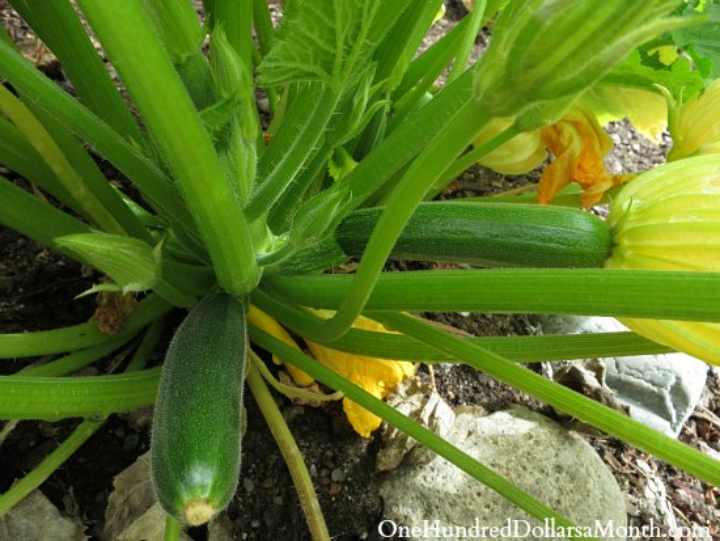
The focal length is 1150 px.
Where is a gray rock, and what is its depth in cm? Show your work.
Pixel: (513, 460)
Opposite edges: (380, 491), (608, 470)
Size in the image = √((608 - 380)² + (491 - 470)²) = 229 px
True size ≈ 13.2 cm
Depth = focal length × true size / size in the image = 1150 × 13.2 / 229 = 66.3 cm
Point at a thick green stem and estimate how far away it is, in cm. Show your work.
Pixel: (492, 345)
Opposite edges: (253, 301), (665, 353)
Size in the image = √((665 - 253)² + (353 - 301)²) = 415 px
True size ≈ 20.7 cm
Depth = focal length × true size / size in the image = 1150 × 20.7 / 415 = 57.4 cm
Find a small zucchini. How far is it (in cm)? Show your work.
Pixel: (490, 236)
Opposite edges: (338, 231), (610, 239)
Size in the image = √((610 - 338)² + (239 - 231)²) = 272 px
True size ≈ 12.5 cm
Depth = focal length × true size / size in the image = 1150 × 12.5 / 272 = 52.8 cm
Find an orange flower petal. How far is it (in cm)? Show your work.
Pixel: (364, 376)
Opposite edges: (355, 321), (380, 423)
Size in the image = √((380 - 355)² + (423 - 321)²) = 105 px
True size ≈ 5.9 cm
Depth = focal length × true size / size in the image = 1150 × 5.9 / 105 = 64.6 cm
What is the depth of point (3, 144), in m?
0.611
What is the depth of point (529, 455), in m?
0.678
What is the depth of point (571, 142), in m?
0.653
